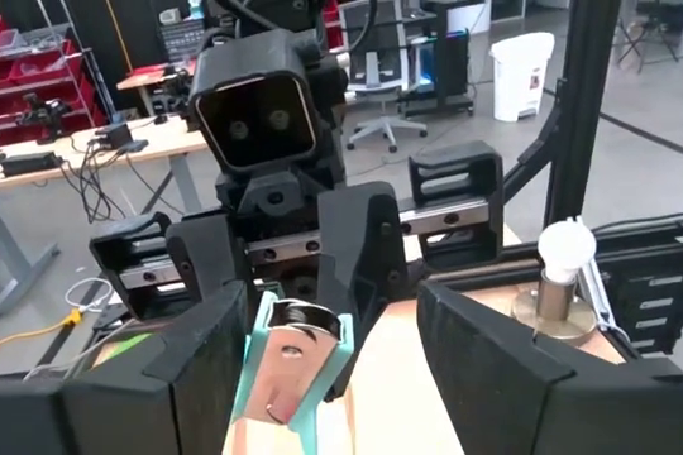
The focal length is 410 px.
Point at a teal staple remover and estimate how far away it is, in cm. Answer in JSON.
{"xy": [299, 348], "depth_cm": 9.2}
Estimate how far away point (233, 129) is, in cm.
17.3
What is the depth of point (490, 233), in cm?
18.3
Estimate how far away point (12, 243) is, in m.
2.50
